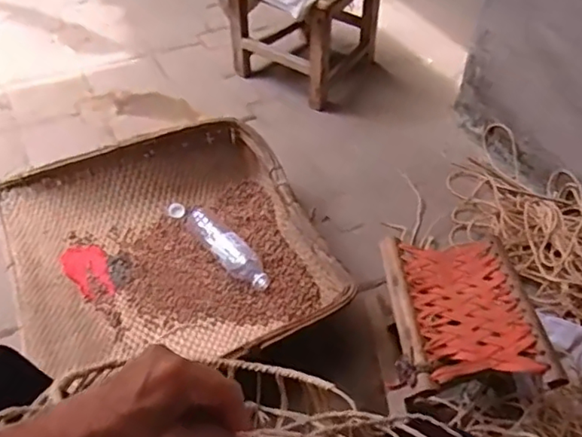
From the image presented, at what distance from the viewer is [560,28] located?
45.50 inches

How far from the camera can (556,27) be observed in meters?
1.168

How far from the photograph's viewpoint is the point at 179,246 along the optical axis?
3.947ft

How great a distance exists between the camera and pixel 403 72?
1.832 meters

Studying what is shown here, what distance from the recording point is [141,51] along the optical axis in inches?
72.58

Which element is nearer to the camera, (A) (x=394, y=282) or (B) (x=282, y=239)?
(A) (x=394, y=282)

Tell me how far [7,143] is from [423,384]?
3.977 feet

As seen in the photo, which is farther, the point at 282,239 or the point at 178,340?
the point at 282,239

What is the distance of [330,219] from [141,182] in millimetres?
418

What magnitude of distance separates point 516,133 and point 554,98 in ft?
0.499

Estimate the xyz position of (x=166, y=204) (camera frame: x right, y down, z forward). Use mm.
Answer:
(-272, -31, 1292)

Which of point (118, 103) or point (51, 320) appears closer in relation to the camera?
point (51, 320)

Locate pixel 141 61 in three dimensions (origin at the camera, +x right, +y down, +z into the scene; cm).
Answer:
(-45.4, -48.0, 180.2)

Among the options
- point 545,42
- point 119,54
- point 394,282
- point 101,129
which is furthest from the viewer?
point 119,54

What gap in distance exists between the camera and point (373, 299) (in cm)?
112.4

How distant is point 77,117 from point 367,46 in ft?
2.805

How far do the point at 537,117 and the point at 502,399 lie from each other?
0.670 m

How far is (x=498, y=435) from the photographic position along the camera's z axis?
0.871m

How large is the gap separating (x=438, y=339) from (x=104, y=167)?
2.574 feet

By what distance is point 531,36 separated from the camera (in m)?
1.231

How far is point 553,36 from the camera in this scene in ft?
3.878

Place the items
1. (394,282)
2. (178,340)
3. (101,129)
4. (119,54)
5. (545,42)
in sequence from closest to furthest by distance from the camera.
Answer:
(394,282)
(178,340)
(545,42)
(101,129)
(119,54)

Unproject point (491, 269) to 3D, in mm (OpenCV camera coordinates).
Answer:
(339, 86, 965)
